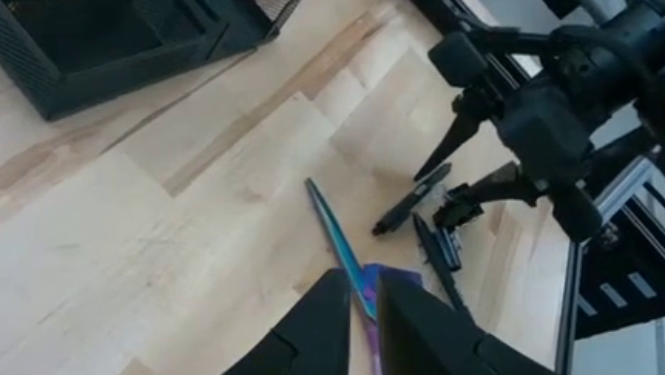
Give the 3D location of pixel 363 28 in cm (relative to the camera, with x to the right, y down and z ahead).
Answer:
(3.0, -15.8, 50.5)

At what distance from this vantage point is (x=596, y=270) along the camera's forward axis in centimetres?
68.2

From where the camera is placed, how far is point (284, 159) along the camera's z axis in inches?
13.86

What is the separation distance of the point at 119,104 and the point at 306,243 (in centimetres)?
14.2

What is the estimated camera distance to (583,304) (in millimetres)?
715

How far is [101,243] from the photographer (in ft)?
0.810

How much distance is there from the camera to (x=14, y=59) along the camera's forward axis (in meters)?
0.250

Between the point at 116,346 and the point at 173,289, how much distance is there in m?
0.041

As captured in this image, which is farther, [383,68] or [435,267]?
[383,68]

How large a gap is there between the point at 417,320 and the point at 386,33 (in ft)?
1.601

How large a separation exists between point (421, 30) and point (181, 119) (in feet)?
1.186

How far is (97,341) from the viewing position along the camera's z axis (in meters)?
0.224

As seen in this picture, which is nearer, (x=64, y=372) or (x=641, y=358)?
(x=64, y=372)

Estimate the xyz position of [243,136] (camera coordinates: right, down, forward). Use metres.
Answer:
(-0.061, -0.034, 0.339)

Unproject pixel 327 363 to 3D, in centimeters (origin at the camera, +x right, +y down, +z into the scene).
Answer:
(-0.1, 2.3, 6.4)

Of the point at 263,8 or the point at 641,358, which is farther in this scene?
the point at 641,358

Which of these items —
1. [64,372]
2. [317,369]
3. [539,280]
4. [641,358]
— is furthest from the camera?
[641,358]

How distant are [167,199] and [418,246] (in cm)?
20.1

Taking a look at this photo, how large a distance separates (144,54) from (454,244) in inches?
10.68

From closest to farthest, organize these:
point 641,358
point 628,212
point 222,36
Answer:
point 222,36 → point 628,212 → point 641,358

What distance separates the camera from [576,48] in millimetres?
357

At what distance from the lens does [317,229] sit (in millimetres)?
338

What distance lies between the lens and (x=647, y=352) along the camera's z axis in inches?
91.71
